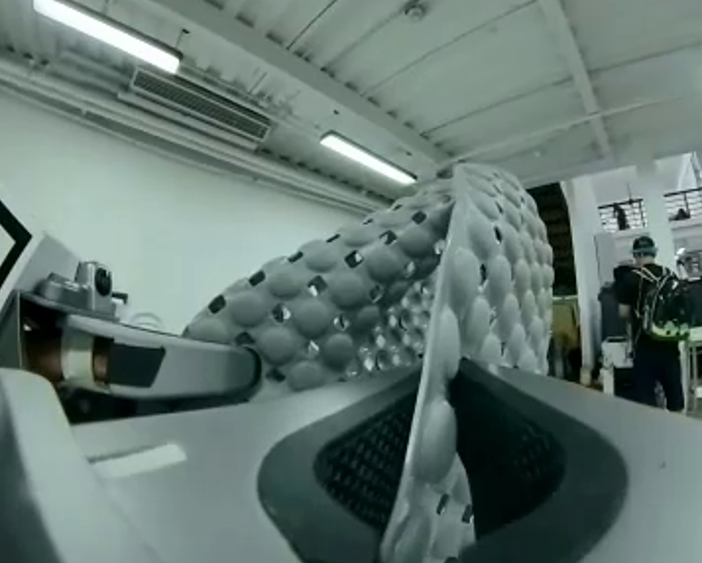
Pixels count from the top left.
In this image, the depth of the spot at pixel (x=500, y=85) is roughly 177.2 centimetres.
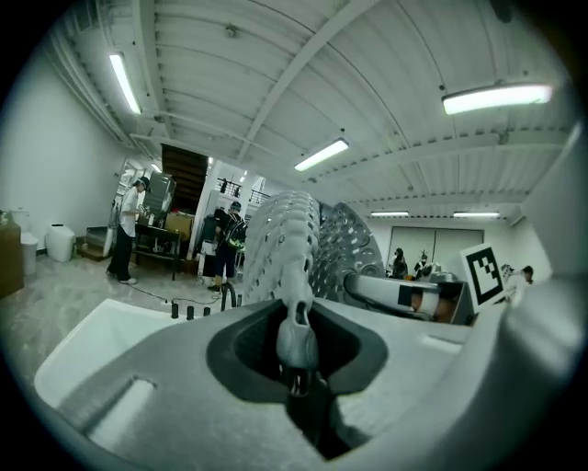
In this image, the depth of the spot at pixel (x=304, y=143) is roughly 218.6 centimetres.
